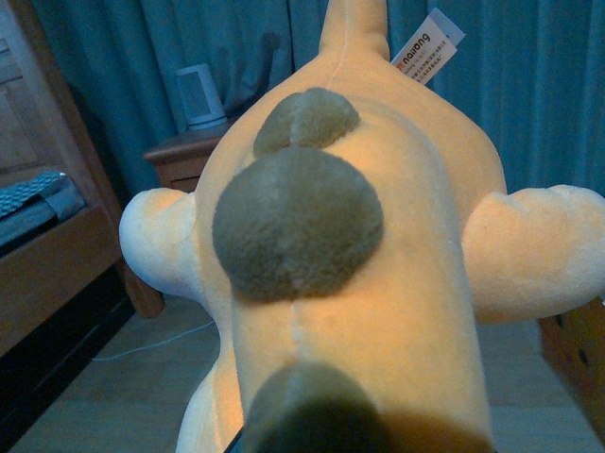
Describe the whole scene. A big, orange-yellow plush toy with darker greyish patches fills the middle of a dimly lit room. Behind it are teal curtains and a small wooden table, with a wooden bed frame on the left. A thin pale cable runs across the floor.
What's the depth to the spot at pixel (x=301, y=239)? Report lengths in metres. 0.057 m
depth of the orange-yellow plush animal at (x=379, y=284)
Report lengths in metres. 0.063 m
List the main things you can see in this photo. A large plush toy, a wooden bed frame, a small wooden table with an object on top, teal curtains and a thin cable on the floor are in view.
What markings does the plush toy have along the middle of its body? It has dark, rounded, fuzzy greyish patches that stand out against its lighter fabric.
